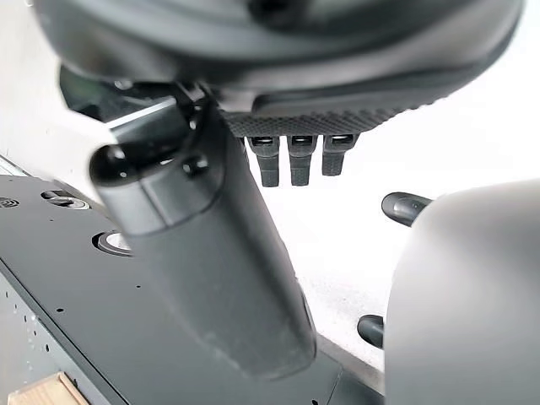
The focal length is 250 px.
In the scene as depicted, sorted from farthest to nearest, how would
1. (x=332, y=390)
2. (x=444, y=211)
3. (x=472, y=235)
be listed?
(x=332, y=390) → (x=444, y=211) → (x=472, y=235)

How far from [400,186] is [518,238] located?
50.1 cm

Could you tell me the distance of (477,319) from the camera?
71 mm

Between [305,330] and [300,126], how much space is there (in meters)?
0.073

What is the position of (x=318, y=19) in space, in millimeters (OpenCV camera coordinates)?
(9, -35, 47)

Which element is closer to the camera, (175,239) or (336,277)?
(175,239)

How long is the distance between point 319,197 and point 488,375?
56.7 cm

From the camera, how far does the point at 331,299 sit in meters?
0.612

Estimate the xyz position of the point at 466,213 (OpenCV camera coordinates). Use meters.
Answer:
(0.086, 0.002, 0.111)

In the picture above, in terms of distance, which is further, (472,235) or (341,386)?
(341,386)

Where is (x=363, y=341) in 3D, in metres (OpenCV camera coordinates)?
(0.216, 0.301, 0.579)

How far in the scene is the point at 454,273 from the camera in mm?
83

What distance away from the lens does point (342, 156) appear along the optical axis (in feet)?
0.479

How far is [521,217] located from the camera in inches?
3.61

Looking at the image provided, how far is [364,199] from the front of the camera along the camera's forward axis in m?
0.573

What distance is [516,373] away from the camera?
6.0 centimetres

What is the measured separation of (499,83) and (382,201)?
29.1 cm

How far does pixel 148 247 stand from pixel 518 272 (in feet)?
0.342

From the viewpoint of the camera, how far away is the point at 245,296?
75 mm

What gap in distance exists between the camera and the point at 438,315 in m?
0.078

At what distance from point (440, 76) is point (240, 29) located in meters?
0.045

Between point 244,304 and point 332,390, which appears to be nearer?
point 244,304

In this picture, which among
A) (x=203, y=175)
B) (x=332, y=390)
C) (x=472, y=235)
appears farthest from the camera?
(x=332, y=390)
